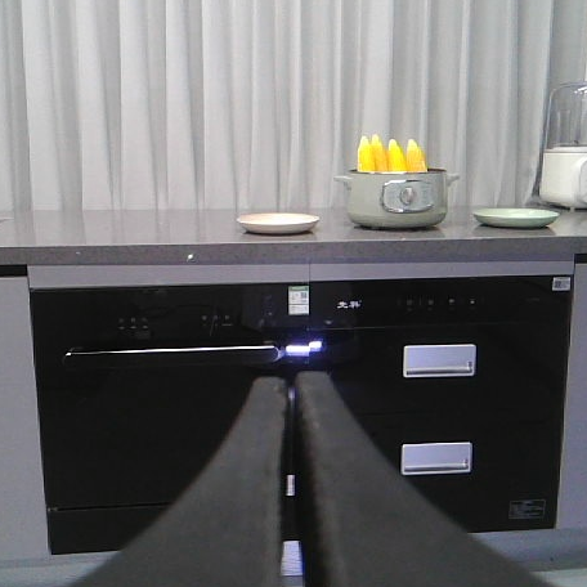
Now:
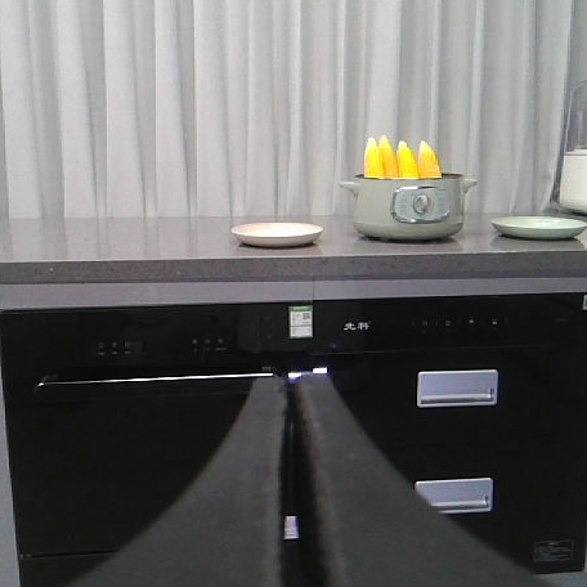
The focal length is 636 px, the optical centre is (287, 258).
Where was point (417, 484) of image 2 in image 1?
[404, 447]
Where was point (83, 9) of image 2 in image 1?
[100, 18]
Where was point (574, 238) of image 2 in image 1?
[547, 227]
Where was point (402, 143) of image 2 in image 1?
[392, 141]
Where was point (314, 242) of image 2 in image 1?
[311, 230]
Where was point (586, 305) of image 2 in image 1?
[555, 286]
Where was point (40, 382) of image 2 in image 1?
[68, 353]
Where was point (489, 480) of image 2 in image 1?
[469, 445]
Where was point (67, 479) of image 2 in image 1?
[91, 440]
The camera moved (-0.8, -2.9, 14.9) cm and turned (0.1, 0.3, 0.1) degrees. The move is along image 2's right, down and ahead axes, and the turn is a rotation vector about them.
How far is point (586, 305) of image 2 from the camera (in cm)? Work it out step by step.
Match in image 1: (555, 286)
Lens distortion: small
With the camera's turn undone = (555, 286) rotated by (-0.1, -0.3, -0.1) degrees = (551, 287)
Parallax in x = 551 - 586 = -35 px
Pixels from centre = 551 - 287 = 264 px
Depth = (focal length * move right - pixels from centre * move ahead) / parallax = (636 * (-0.8) - 264 * 14.9) / (-35) = (-508.8 - 3933.6) / (-35) = -4442.4 / (-35) = 126.9 cm
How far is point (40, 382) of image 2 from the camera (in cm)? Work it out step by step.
Match in image 1: (68, 353)
Lens distortion: small
With the camera's turn undone = (68, 353) rotated by (-0.1, -0.3, -0.1) degrees = (64, 355)
Parallax in y = 355 - 382 = -27 px
Pixels from centre = 355 - 258 = 97 px
Depth = (focal length * move down - pixels from centre * move ahead) / parallax = (636 * (-2.9) - 97 * 14.9) / (-27) = (-1844.4 - 1445.3) / (-27) = -3289.7 / (-27) = 121.8 cm
